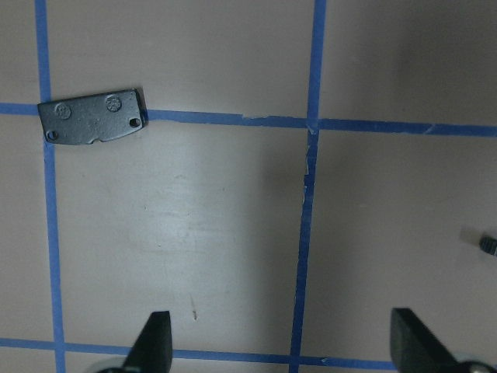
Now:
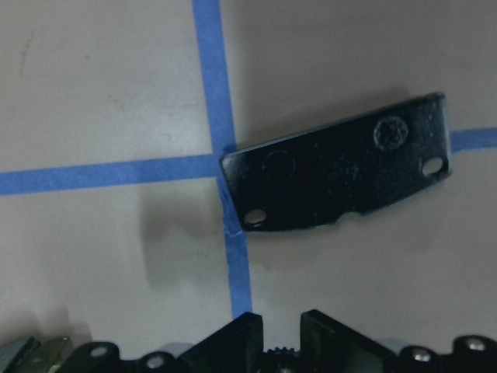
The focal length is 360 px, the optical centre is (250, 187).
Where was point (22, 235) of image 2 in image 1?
out of view
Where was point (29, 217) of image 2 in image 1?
out of view
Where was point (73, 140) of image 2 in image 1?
out of view
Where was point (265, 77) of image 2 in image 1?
[65, 73]
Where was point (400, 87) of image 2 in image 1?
[124, 85]
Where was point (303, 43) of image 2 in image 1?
[81, 60]
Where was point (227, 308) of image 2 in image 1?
[44, 186]
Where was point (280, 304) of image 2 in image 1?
[71, 188]
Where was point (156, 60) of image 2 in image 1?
[19, 60]
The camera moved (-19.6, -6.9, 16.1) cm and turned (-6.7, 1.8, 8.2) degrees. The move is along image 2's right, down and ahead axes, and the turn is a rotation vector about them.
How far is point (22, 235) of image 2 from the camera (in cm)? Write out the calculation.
Same point in image 1: out of view, so can't triangulate
Depth: about 15.8 cm
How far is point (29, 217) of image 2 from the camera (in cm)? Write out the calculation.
Same point in image 1: out of view, so can't triangulate
Depth: about 15.5 cm
